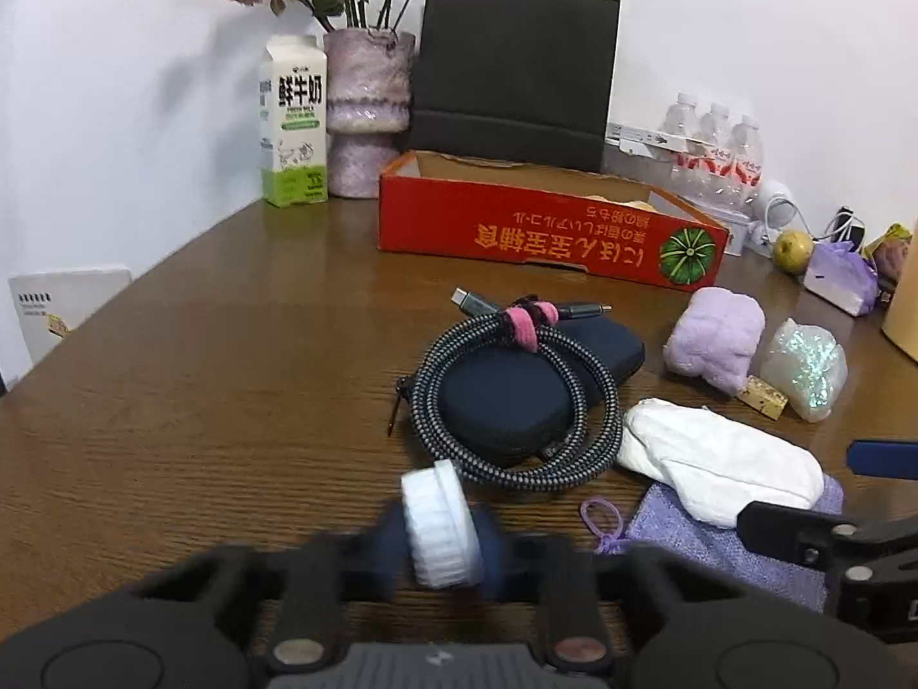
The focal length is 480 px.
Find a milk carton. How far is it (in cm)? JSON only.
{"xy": [294, 77], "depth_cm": 47.2}
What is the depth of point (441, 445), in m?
0.175
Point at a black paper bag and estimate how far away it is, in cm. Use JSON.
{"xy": [513, 71], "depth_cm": 50.2}
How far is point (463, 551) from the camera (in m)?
0.119
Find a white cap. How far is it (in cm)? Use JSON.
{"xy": [441, 531], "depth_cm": 12.1}
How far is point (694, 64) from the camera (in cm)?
54.5
